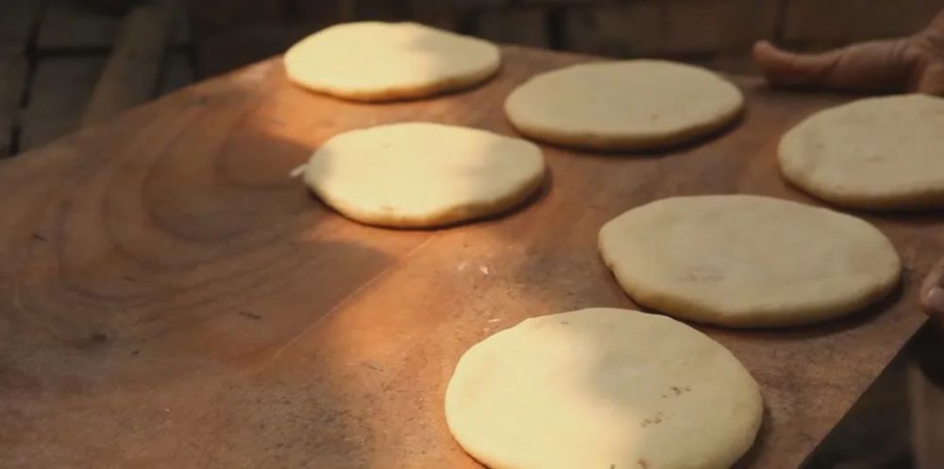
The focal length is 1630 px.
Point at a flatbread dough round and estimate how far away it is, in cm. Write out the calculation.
Location: (747, 260)
Opposite edges: (599, 249), (900, 269)
Size in pixels = √((900 − 599)² + (269 − 249)²) = 302 px
Real size ≈ 14.0 cm
Distance = focal length × real size ÷ size in pixels = 1630 × 14.0 ÷ 302 = 75.6 cm
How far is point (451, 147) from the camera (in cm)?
86.3
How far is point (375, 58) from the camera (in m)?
0.971
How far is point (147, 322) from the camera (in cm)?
74.8
